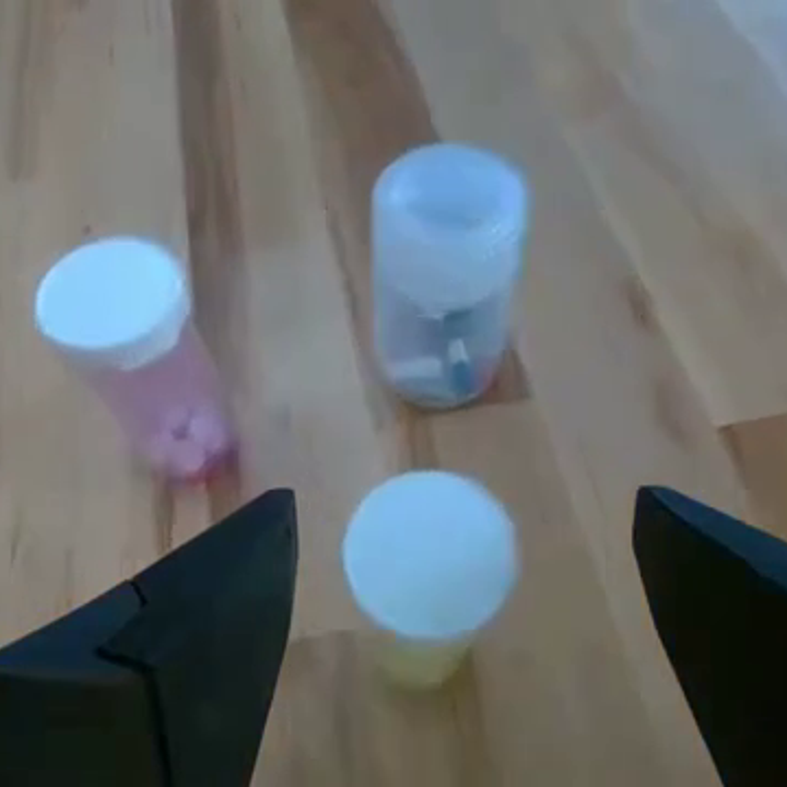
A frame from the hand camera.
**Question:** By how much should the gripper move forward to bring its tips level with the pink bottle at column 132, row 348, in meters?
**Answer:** 0.024m

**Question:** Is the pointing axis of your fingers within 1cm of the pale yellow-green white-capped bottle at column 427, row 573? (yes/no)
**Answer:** no

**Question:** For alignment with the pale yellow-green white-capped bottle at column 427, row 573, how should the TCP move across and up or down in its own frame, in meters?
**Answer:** left: 0.007m, down: 0.022m

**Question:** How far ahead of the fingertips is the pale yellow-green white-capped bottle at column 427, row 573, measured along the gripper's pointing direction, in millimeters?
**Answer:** 17mm

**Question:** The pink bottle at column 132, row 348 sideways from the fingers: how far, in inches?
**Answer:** left: 2.3in

